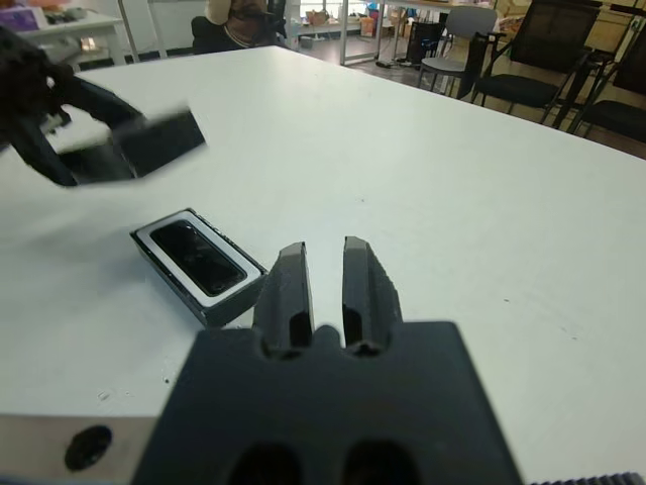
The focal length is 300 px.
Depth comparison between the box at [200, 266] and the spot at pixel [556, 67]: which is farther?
the spot at pixel [556, 67]

